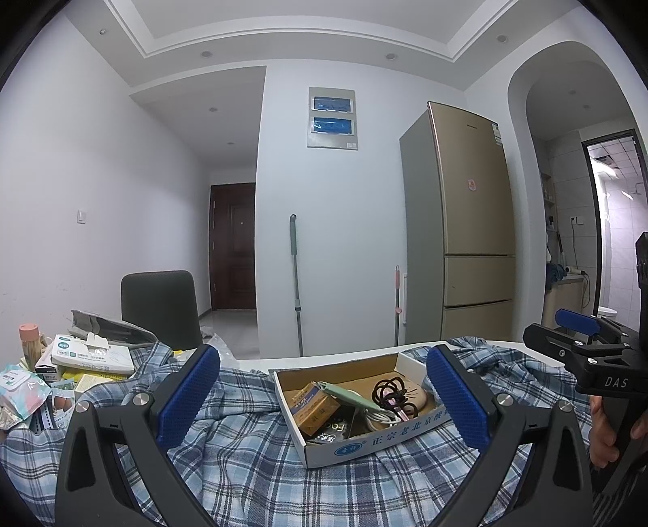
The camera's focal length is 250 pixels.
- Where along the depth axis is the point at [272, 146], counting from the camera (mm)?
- Maybe 1419 millimetres.
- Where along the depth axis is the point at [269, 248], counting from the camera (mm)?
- Maybe 1461 millimetres.
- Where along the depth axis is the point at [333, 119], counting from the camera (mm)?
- Maybe 1438 millimetres.
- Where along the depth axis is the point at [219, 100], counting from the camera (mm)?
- Maybe 1795 millimetres.
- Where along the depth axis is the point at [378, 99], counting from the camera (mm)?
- Maybe 1462 millimetres.
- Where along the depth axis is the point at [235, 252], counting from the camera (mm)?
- Maybe 3951 millimetres.
